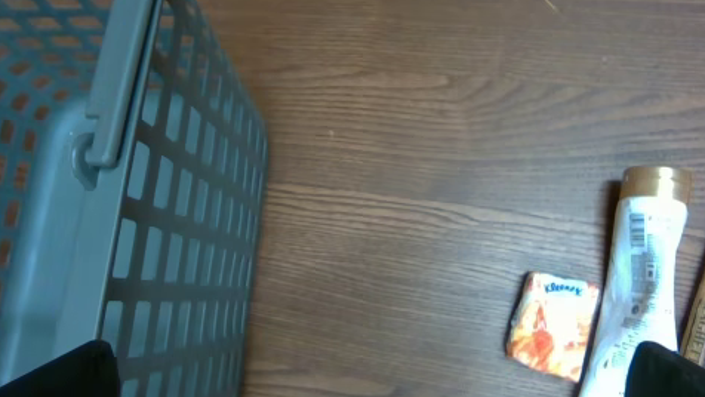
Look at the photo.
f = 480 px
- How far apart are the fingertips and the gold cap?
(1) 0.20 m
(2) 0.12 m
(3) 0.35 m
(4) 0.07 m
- (3)
